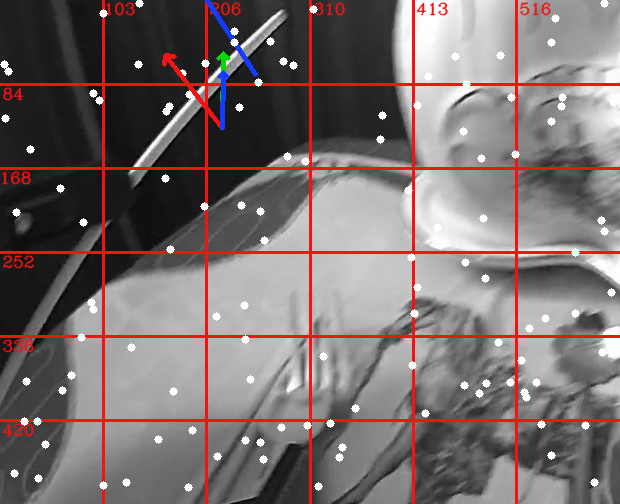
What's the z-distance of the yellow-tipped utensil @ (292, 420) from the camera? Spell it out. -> Eighteen centimetres
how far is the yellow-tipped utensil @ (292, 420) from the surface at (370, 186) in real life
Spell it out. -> Sixteen centimetres
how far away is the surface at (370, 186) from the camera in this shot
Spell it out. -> Thirty-one centimetres
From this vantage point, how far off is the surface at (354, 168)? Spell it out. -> Thirty-three centimetres
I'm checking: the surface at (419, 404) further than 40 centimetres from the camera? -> No
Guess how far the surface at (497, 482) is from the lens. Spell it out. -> Fifteen centimetres
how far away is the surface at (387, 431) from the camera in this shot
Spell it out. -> Seventeen centimetres
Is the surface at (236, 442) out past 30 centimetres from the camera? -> No
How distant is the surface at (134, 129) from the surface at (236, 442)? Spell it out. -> Fifty-three centimetres
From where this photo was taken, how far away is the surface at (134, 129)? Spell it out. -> Sixty-three centimetres
